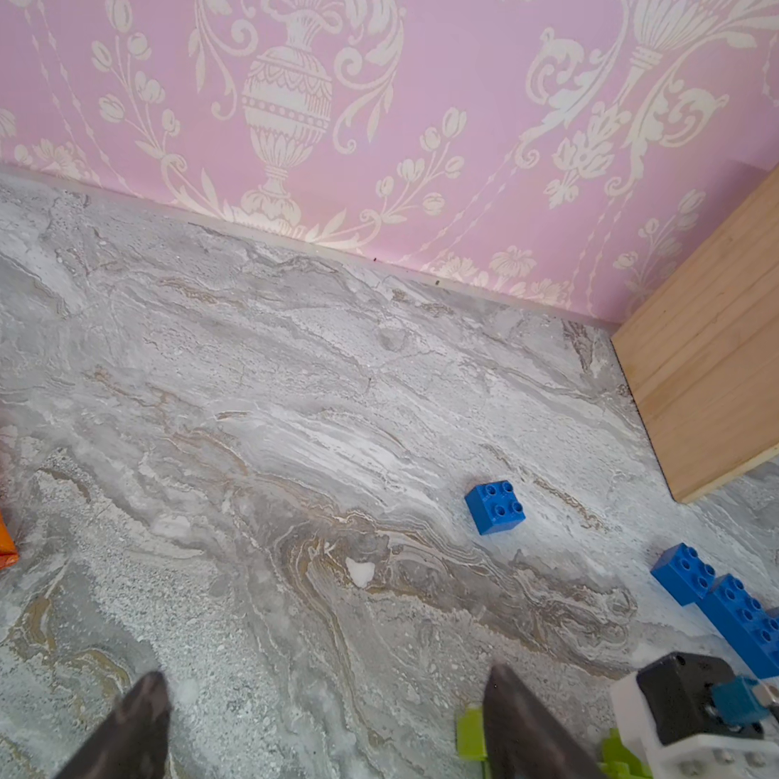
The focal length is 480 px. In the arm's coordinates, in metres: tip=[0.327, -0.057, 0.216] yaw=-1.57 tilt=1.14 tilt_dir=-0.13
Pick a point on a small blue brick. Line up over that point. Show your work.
Small blue brick: at (682, 573)
Where the gripper would land: (223, 762)
Gap right in the image ≈ 0.339 m
Gap up in the image ≈ 0.119 m
Image right, in the arm's axes = (cos(yaw), sin(yaw)) = (cos(-1.57), sin(-1.57)) = (0.001, -1.000)
Image up, in the arm's axes = (-sin(yaw), cos(yaw)) = (1.000, 0.001)
Move = gap right * image right + gap up * image up = 0.339 * (0.001, -1.000) + 0.119 * (1.000, 0.001) = (0.119, -0.339) m
New position = tip + move = (0.327, -0.057) + (0.119, -0.339) = (0.446, -0.396) m
Distance to move = sqrt(0.119^2 + (-0.339)^2) = 0.359 m
Lined up already (within 0.02 m)? 0.359 >= 0.02, so no
